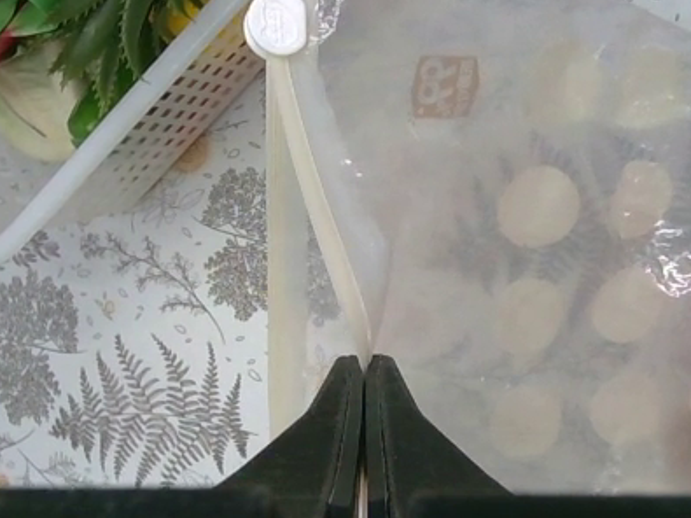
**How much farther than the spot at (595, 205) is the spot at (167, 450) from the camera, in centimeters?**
9.9

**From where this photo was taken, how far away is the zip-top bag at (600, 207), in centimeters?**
32.7

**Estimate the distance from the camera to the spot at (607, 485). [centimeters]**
30.3

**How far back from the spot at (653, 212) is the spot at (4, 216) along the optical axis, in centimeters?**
5.6

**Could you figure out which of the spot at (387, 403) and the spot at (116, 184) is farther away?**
spot at (116, 184)

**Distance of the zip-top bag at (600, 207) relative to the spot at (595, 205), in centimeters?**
0.3

